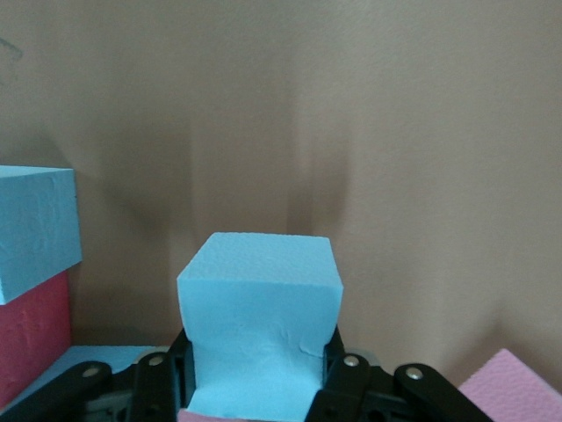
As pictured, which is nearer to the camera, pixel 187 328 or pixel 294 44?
pixel 187 328

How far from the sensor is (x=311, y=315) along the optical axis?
4.83 inches

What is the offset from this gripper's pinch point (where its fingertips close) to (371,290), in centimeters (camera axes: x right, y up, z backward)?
(6.5, 1.5, -4.8)

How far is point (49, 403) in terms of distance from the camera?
0.093m

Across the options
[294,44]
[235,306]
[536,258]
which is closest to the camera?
[235,306]

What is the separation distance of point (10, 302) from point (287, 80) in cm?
18.8

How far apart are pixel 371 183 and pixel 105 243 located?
167 mm

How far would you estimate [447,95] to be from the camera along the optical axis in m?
0.188

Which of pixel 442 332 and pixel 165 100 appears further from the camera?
pixel 442 332

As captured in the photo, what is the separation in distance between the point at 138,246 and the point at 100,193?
0.039 m

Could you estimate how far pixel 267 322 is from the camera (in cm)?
12.4

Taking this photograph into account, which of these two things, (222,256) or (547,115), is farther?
(547,115)

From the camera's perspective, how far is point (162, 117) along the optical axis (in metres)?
0.195

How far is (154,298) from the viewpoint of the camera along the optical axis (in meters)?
0.218

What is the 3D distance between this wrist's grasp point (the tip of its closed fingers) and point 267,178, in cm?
9.1

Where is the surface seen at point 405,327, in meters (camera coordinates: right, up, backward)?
(0.078, -0.072, -0.217)

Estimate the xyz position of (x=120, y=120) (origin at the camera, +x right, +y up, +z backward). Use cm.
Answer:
(-9.5, 5.5, -19.7)

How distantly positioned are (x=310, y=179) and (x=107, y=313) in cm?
15.9

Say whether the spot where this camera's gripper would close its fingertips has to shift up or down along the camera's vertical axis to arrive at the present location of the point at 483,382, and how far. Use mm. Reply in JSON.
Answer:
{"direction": "down", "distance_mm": 45}

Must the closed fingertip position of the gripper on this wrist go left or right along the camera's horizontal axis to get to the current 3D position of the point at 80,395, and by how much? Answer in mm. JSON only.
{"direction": "left", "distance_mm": 48}

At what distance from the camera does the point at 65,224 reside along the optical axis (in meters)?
0.198

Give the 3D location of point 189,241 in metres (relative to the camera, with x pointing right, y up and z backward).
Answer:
(-0.058, -0.016, -0.209)

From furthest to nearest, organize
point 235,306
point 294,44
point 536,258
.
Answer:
1. point 536,258
2. point 294,44
3. point 235,306

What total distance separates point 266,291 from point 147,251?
0.121 m

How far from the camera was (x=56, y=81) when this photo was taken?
0.633 feet

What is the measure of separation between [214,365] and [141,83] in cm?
15.5

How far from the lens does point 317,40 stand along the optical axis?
0.184 meters
